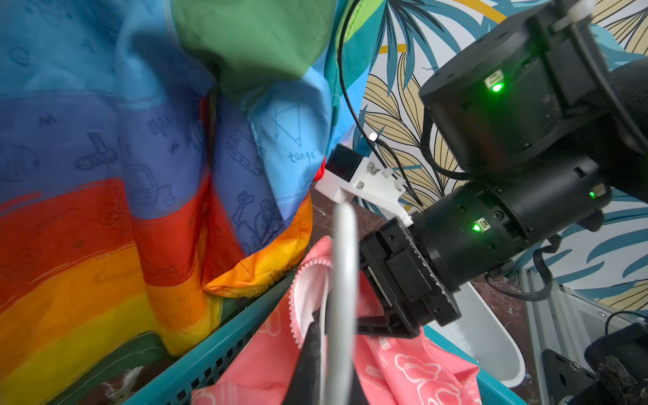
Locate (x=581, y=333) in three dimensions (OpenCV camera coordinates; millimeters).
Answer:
(466, 222, 408)

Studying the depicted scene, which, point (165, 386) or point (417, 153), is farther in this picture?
point (417, 153)

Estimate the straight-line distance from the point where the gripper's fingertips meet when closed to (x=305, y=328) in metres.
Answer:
0.070

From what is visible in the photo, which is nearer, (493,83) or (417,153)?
(493,83)

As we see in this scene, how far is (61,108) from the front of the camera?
122 millimetres

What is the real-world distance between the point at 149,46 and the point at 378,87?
0.577 meters

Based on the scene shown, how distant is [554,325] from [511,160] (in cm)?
48.5

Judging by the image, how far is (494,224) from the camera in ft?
0.472

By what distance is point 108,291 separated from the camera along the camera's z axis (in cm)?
18.7

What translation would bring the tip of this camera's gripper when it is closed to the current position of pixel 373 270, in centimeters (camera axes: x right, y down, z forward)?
(3.4, -0.5, 6.3)

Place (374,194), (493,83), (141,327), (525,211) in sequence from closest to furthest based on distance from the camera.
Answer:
(493,83) < (525,211) < (374,194) < (141,327)

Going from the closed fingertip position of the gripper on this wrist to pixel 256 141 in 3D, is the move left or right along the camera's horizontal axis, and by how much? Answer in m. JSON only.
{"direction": "left", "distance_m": 0.036}

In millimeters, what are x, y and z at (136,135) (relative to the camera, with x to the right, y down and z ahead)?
(-86, -28, 104)

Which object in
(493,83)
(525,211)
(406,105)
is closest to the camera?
(493,83)

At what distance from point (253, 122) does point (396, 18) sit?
561 millimetres

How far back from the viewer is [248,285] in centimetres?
21.0

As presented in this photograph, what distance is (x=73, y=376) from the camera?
0.192m

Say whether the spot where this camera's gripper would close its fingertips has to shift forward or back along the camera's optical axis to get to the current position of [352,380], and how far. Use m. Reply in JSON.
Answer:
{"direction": "back", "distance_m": 0.031}

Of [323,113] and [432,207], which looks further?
[432,207]

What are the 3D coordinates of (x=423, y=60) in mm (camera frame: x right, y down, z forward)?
(225, -296, 508)

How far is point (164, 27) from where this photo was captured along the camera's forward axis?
0.089 metres

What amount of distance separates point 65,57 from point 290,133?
0.387 ft

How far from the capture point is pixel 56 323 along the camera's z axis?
0.533 ft

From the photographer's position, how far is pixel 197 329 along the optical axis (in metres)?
0.193

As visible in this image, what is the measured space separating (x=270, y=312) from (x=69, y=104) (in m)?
0.212

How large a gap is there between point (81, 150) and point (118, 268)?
9.8cm

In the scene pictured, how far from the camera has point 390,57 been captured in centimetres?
54.2
